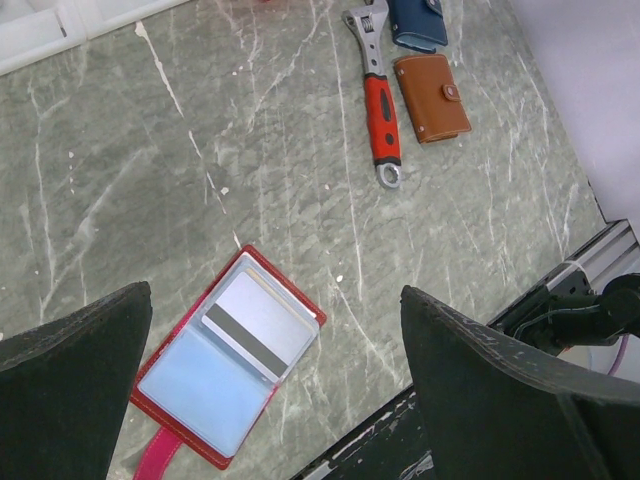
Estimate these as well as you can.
Question: Report the depth difference of pixel (511, 292) with respect to pixel (7, 246). Round it. Say it as you would aloud.
Answer: Twenty-seven centimetres

Question: How long would a straight line from pixel (511, 292) to pixel (61, 213) be? Round it. Say it as you would aloud.
Answer: Fifty-two centimetres

Question: From the camera's viewpoint, is pixel (491, 419) closer in than pixel (61, 213)? Reply YES or NO.
Answer: YES

Question: Which object lies further away from the lens, pixel (431, 203) or pixel (89, 198)?
Answer: Pixel (431, 203)

